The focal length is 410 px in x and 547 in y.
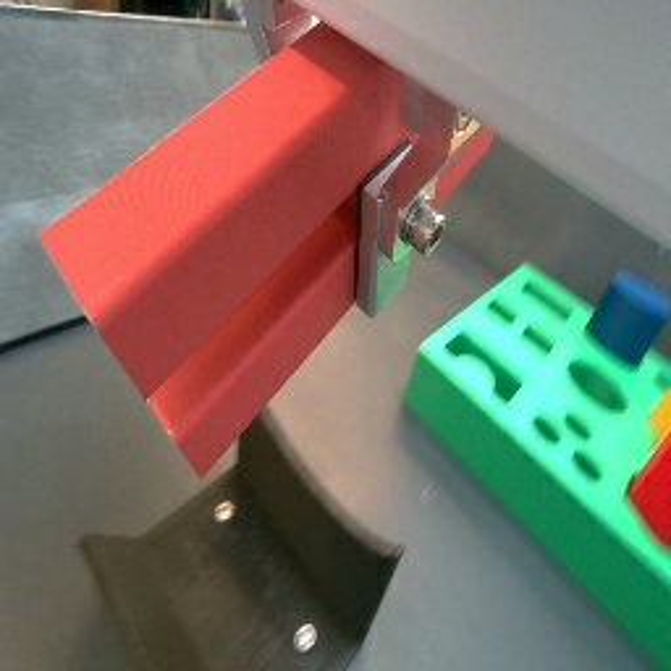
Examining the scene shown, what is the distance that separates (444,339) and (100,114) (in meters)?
0.35

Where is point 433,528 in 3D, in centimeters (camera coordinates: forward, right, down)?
(29.8, 7.7, 10.6)

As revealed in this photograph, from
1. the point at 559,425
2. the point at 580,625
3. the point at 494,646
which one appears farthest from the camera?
the point at 559,425

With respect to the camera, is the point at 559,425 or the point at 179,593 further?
the point at 559,425

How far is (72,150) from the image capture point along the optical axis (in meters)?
0.35

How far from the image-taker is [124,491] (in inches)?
10.40

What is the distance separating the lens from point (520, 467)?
0.991 feet

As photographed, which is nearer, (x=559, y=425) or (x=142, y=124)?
(x=559, y=425)

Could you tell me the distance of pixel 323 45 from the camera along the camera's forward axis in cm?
11.1

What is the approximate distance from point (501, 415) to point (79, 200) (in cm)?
37.6

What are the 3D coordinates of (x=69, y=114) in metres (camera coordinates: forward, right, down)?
(0.359, -0.229, -0.147)

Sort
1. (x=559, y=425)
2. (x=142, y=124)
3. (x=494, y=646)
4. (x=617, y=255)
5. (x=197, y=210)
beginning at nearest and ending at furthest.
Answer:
(x=197, y=210)
(x=494, y=646)
(x=559, y=425)
(x=142, y=124)
(x=617, y=255)

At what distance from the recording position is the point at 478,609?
0.872 feet

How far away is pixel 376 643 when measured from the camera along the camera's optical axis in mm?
240

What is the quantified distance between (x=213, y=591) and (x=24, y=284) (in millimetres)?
239

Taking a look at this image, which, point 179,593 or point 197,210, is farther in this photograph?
point 179,593

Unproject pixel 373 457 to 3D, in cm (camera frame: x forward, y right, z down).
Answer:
(32.6, 3.6, 7.3)

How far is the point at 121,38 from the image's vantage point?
15.74 inches

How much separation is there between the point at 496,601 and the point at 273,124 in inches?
10.81

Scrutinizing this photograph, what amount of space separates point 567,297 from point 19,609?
0.52 m

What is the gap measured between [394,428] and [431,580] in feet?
0.33

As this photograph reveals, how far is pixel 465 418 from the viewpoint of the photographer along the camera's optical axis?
0.33 m

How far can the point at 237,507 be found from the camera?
0.27m
